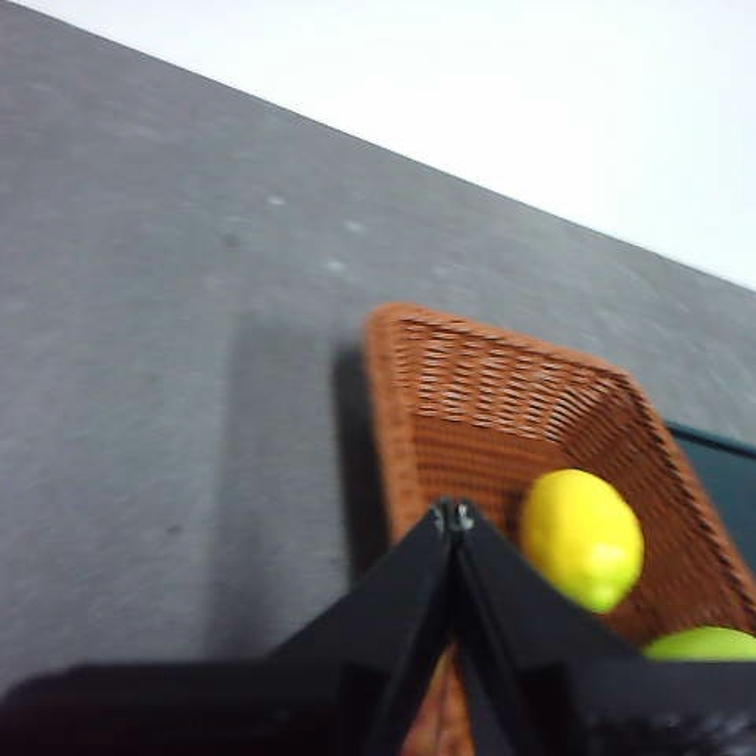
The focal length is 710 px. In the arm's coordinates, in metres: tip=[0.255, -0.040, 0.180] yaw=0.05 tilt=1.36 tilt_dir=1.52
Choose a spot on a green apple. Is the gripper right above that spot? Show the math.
Green apple: pixel (709, 646)
Spot straight below the gripper: below the picture
Offset right in the picture ≈ 0.162 m
Offset up in the picture ≈ 0.087 m
Picture right, in the arm's axes = (cos(yaw), sin(yaw)) = (cos(0.05), sin(0.05)) = (0.999, 0.050)
Picture up, in the arm's axes = (-sin(yaw), cos(yaw)) = (-0.050, 0.999)
Move = offset right × picture right + offset up × picture up = 0.162 × (0.999, 0.050) + 0.087 × (-0.050, 0.999) = (0.157, 0.095) m
Target = tip + move = (0.255, -0.040) + (0.157, 0.095) = (0.412, 0.055) m
Length of the move = √(0.157² + 0.095²) = 0.184 m
Lined up (within 0.02 m)? 0.184 ≥ 0.02, so no
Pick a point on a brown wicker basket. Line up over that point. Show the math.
Brown wicker basket: pixel (479, 400)
Spot straight below the gripper: below the picture
Offset right in the picture ≈ 0.081 m
Offset up in the picture ≈ 0.257 m
Picture right, in the arm's axes = (cos(yaw), sin(yaw)) = (cos(0.05), sin(0.05)) = (0.999, 0.050)
Picture up, in the arm's axes = (-sin(yaw), cos(yaw)) = (-0.050, 0.999)
Move = offset right × picture right + offset up × picture up = 0.081 × (0.999, 0.050) + 0.257 × (-0.050, 0.999) = (0.068, 0.261) m
Target = tip + move = (0.255, -0.040) + (0.068, 0.261) = (0.323, 0.221) m
Length of the move = √(0.068² + 0.261²) = 0.270 m
Already lined up (within 0.02 m)? 0.270 ≥ 0.02, so no
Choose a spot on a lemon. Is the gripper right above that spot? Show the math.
Lemon: pixel (581, 537)
Spot straight below the gripper: below the picture
Offset right in the picture ≈ 0.117 m
Offset up in the picture ≈ 0.138 m
Picture right, in the arm's axes = (cos(yaw), sin(yaw)) = (cos(0.05), sin(0.05)) = (0.999, 0.050)
Picture up, in the arm's axes = (-sin(yaw), cos(yaw)) = (-0.050, 0.999)
Move = offset right × picture right + offset up × picture up = 0.117 × (0.999, 0.050) + 0.138 × (-0.050, 0.999) = (0.110, 0.144) m
Target = tip + move = (0.255, -0.040) + (0.110, 0.144) = (0.365, 0.104) m
Length of the move = √(0.110² + 0.144²) = 0.181 m
Lined up (within 0.02 m)? 0.181 ≥ 0.02, so no
